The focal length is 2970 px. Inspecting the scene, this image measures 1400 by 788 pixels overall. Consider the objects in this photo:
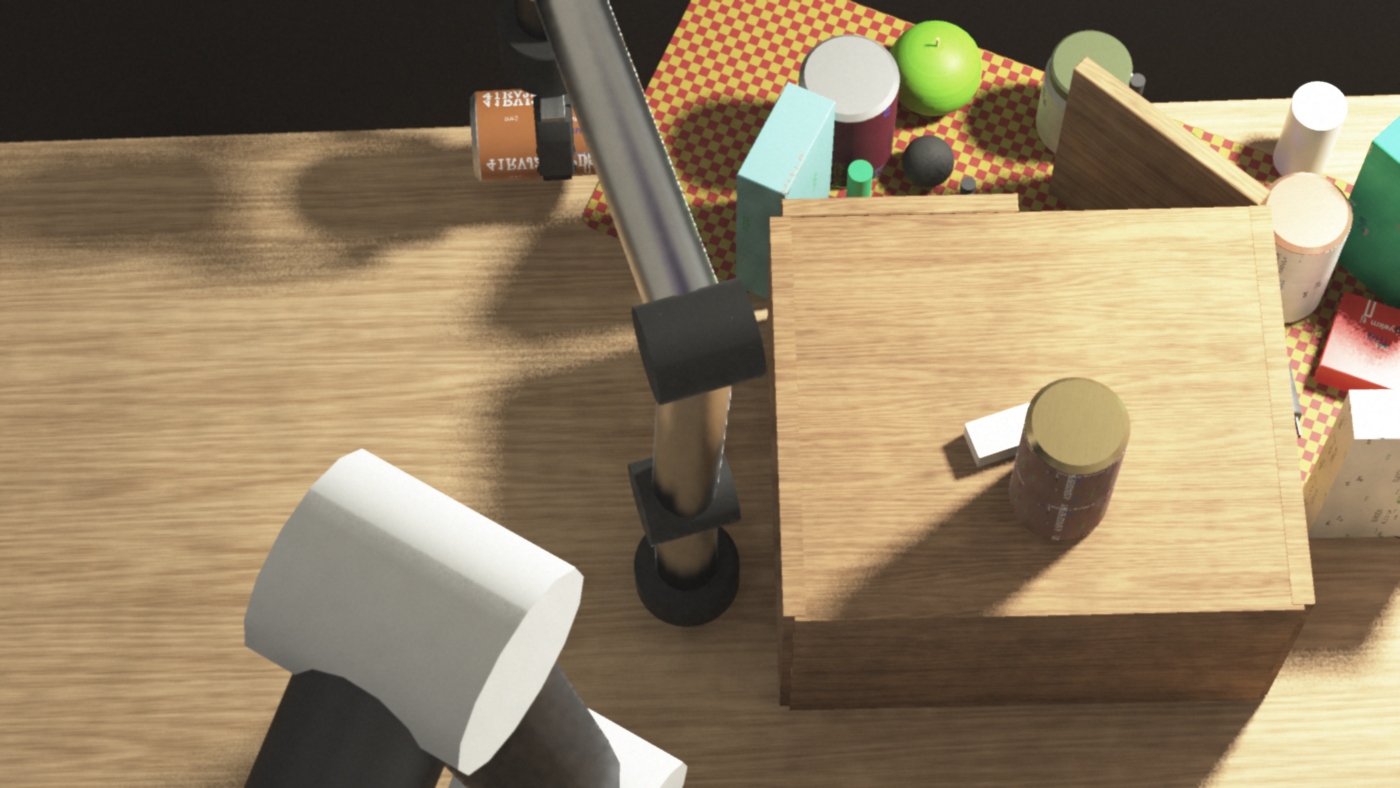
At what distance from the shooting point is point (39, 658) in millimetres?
2119

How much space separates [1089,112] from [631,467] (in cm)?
43.5

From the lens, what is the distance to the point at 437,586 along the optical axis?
1.310m

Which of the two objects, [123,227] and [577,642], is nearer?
[577,642]

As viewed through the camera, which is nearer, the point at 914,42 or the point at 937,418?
the point at 937,418

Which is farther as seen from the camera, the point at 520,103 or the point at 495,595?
the point at 520,103

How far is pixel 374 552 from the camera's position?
1.317 meters

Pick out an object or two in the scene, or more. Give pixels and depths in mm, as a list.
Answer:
- box [781,174]: 2069 mm

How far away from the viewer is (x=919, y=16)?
2.774 meters

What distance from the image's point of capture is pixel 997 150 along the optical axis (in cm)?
227.7

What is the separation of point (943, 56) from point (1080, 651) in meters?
0.497

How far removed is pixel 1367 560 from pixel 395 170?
0.784 meters

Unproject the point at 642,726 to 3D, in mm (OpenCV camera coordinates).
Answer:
(-41, 235, 2095)

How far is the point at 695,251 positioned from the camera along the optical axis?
168.9 cm

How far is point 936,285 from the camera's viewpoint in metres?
2.022

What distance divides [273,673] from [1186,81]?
1219 mm

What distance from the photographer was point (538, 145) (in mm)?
2091

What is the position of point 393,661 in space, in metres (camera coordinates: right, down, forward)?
(-0.135, 0.118, 1.309)
